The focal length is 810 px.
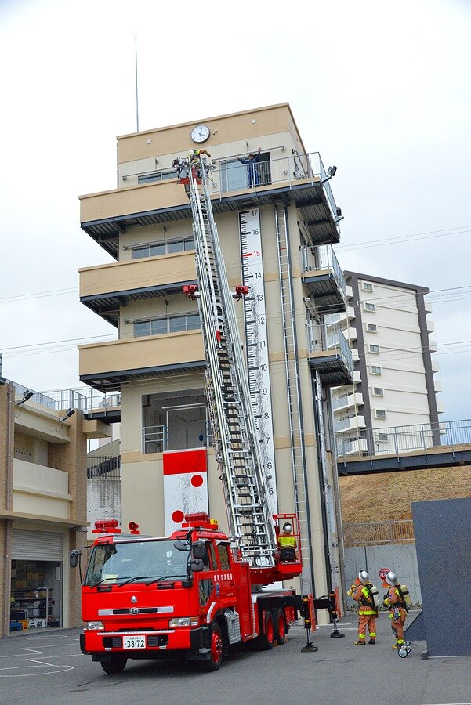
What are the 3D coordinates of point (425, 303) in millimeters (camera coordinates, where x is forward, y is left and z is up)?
(77750, -18380, 4727)

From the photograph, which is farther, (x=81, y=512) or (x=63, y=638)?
(x=81, y=512)

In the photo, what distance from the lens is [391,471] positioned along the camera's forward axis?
36.6 m

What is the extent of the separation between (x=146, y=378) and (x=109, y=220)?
6802 millimetres

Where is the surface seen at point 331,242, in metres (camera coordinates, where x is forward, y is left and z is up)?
(36.28, -4.34, 4.96)

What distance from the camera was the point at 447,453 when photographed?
114 ft

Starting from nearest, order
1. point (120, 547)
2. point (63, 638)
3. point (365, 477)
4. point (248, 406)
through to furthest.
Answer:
point (120, 547), point (248, 406), point (63, 638), point (365, 477)

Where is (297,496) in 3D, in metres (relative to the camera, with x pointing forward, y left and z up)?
(29.09, -2.24, -5.19)

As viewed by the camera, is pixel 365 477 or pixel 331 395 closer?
pixel 331 395

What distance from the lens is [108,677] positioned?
14570mm

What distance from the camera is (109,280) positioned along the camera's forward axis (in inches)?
1289

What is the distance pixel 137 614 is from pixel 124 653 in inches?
40.4

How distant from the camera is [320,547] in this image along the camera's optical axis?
28.8 meters

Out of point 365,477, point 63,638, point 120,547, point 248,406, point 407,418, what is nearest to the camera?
point 120,547

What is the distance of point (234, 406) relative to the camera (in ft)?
67.8

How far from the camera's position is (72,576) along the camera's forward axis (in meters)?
34.1

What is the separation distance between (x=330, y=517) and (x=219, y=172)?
14594 millimetres

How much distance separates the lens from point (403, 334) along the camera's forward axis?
75062 millimetres

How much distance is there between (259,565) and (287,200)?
17158 millimetres

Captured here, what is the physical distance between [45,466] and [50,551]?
3.51 m

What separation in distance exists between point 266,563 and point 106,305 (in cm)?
1786

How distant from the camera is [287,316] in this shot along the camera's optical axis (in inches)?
1208
